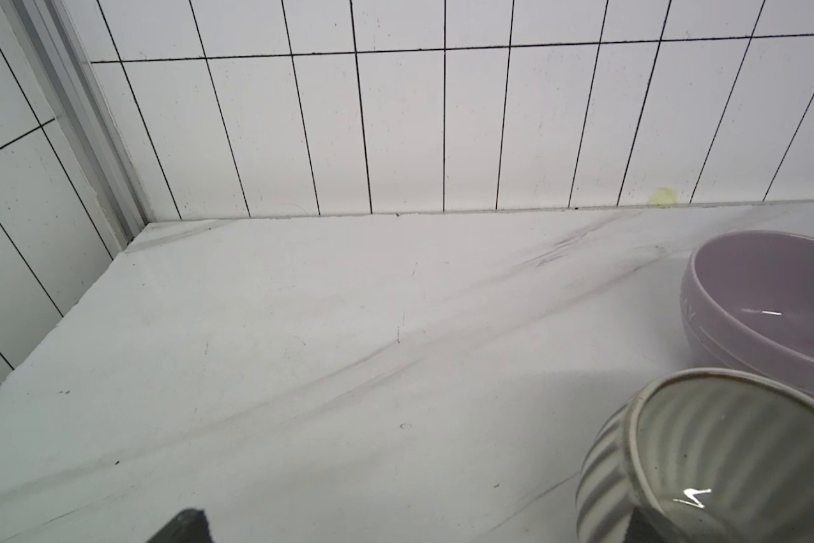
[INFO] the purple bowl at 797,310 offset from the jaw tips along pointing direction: 166 millimetres
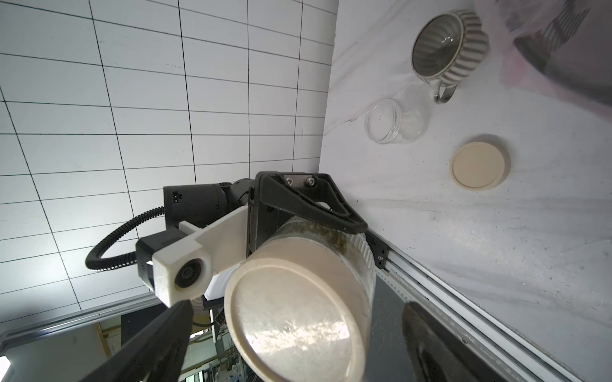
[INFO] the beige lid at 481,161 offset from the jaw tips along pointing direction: 283 millimetres
